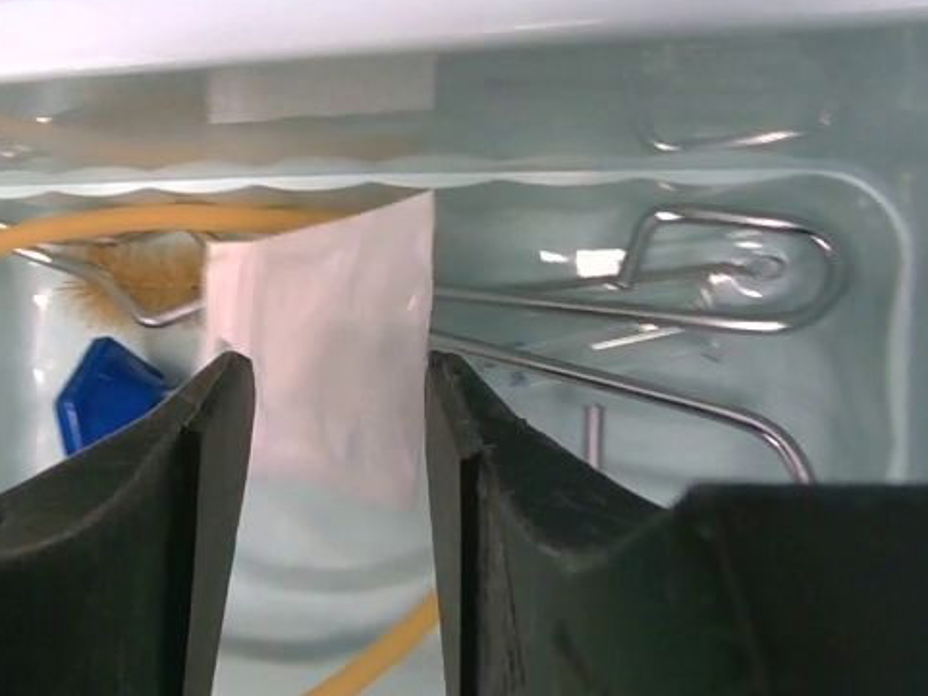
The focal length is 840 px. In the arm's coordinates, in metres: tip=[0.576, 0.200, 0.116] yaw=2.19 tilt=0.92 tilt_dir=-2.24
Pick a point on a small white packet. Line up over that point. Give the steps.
Small white packet: pixel (323, 288)
Where the gripper would land: (411, 348)
Gap right in the image ~ -0.022 m
Gap up in the image ~ 0.013 m
Image right, in the arm's axes = (cos(yaw), sin(yaw)) = (cos(2.19), sin(2.19)) = (-0.580, 0.814)
Image up, in the arm's axes = (-sin(yaw), cos(yaw)) = (-0.814, -0.580)
Move = gap right * image right + gap up * image up = -0.022 * (-0.580, 0.814) + 0.013 * (-0.814, -0.580) = (0.002, -0.025) m
Goal = tip + move = (0.576, 0.200) + (0.002, -0.025) = (0.578, 0.175) m
Distance to move = sqrt(0.002**2 + (-0.025)**2) = 0.025 m
Lined up already (within 0.02 m)? 0.025 >= 0.02, so no
